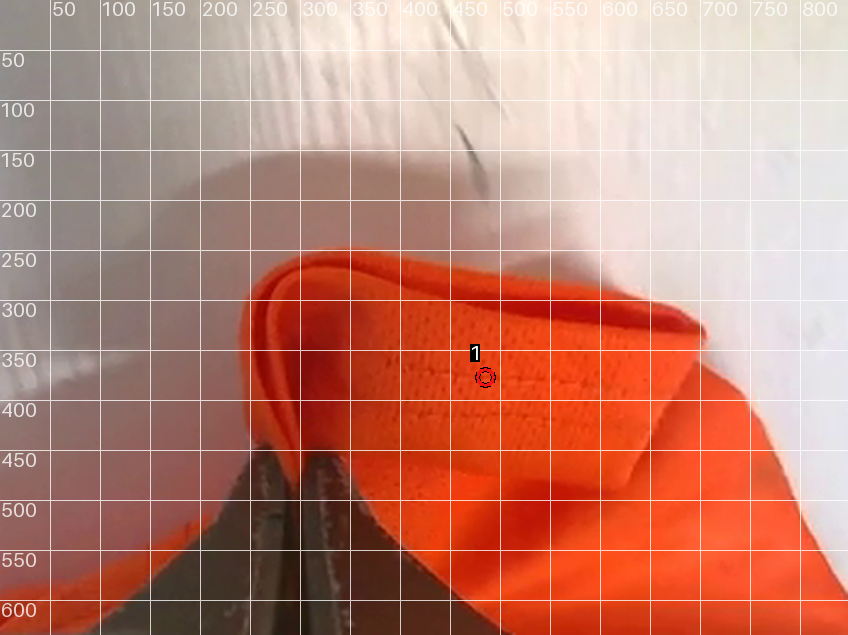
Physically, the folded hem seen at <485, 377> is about 0.08 m in length.
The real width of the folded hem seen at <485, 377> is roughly 0.04 m.
